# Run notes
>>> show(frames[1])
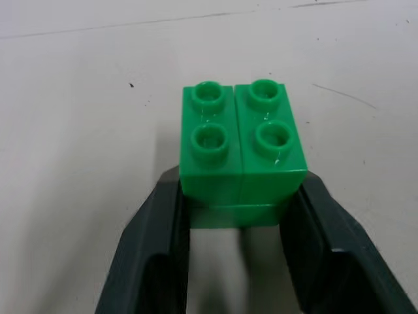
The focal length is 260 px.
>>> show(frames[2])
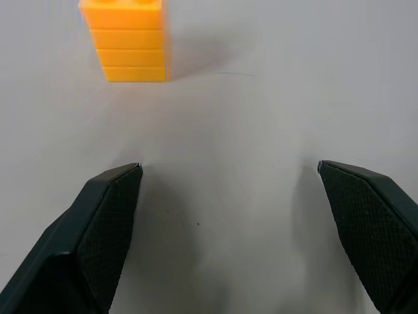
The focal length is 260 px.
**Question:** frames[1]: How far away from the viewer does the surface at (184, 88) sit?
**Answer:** 8.4 centimetres

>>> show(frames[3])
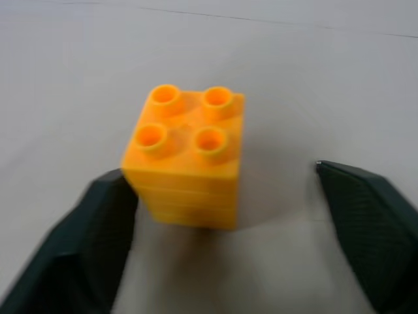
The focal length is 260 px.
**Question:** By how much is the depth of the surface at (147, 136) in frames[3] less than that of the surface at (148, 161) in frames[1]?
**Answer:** 4.1 centimetres

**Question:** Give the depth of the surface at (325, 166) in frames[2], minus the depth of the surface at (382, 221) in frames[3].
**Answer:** 2.8 centimetres

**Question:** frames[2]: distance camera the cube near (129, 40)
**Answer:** 10.3 centimetres

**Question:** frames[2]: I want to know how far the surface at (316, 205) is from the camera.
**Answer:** 10.1 centimetres

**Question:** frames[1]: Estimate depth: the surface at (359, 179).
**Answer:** 10.6 centimetres

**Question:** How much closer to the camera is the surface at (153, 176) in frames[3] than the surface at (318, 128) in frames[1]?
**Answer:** 5.3 centimetres

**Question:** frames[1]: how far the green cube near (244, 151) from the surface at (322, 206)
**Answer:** 2.5 centimetres

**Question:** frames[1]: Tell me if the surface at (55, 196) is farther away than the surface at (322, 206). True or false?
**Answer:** True

